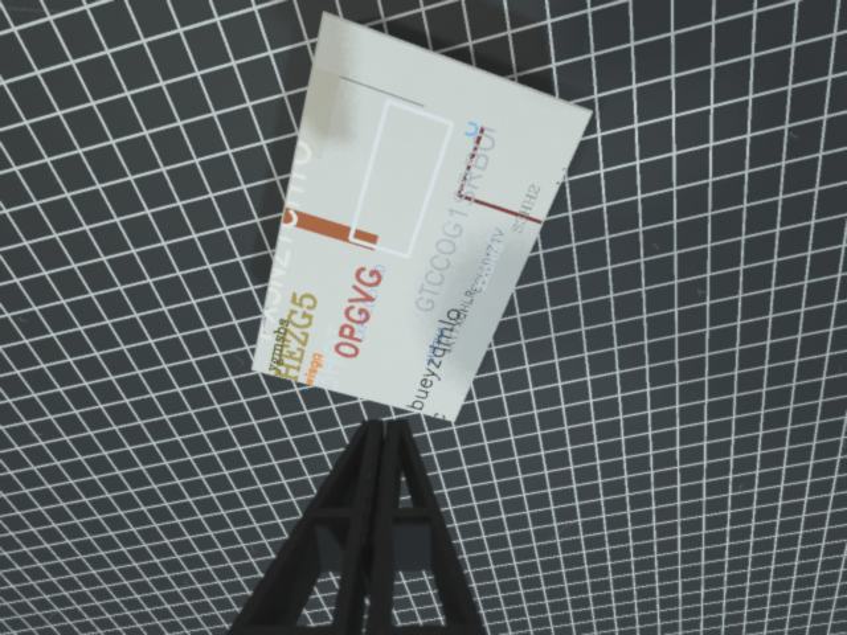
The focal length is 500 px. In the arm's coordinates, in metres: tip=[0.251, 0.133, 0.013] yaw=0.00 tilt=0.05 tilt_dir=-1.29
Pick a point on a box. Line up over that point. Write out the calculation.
Box: at (406, 218)
Where the gripper would land: (401, 267)
Offset right in the image ~ 0.002 m
Offset up in the image ~ 0.019 m
Image right, in the arm's axes = (cos(yaw), sin(yaw)) = (cos(0.00), sin(0.00)) = (1.000, 0.000)
Image up, in the arm's axes = (-sin(yaw), cos(yaw)) = (0.000, 1.000)
Move = offset right * image right + offset up * image up = 0.002 * (1.000, 0.000) + 0.019 * (0.000, 1.000) = (0.002, 0.019) m
Goal = tip + move = (0.251, 0.133) + (0.002, 0.019) = (0.253, 0.152) m
Distance to move = sqrt(0.002**2 + 0.019**2) = 0.019 m
Already lined up (within 0.02 m)? 0.019 < 0.02, so yes
